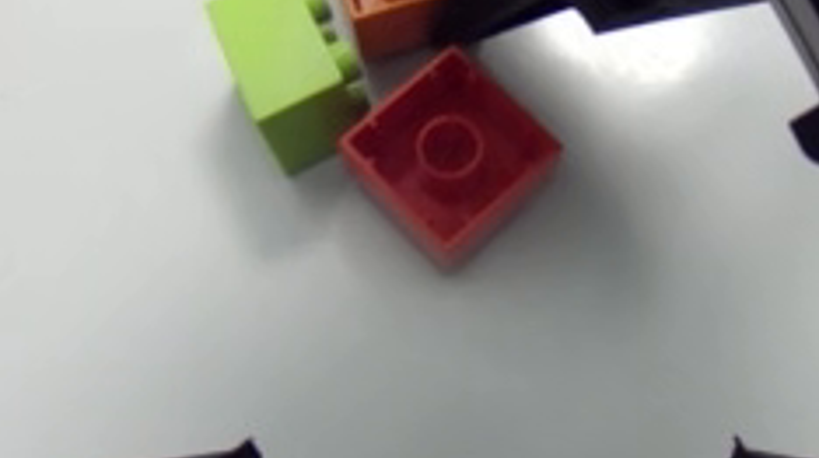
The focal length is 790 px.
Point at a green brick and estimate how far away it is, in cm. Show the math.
Pixel: (295, 71)
Opposite edges: (240, 93), (340, 43)
Size in the image = sqrt((340 - 240)^2 + (93 - 43)^2) = 112 px
Physical size: about 2.2 cm
Distance = focal length * physical size / size in the image = 790 * 2.2 / 112 = 15.5 cm
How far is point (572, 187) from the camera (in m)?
0.176
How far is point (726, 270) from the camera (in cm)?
17.3
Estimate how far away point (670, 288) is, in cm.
17.2
